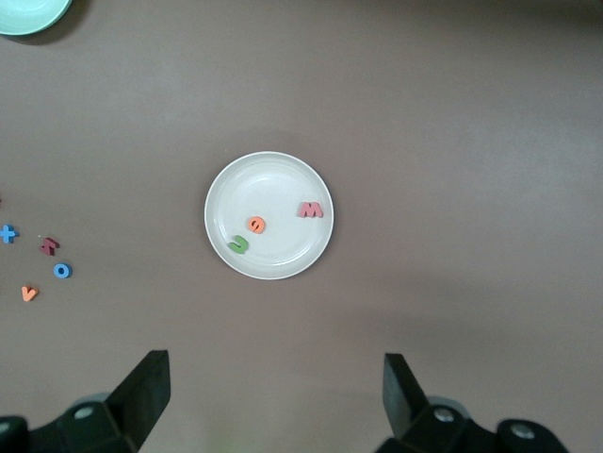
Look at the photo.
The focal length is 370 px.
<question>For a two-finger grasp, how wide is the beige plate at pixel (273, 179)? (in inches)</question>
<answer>7.9 inches.</answer>
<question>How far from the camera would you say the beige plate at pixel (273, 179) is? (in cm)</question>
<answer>57.0 centimeters.</answer>
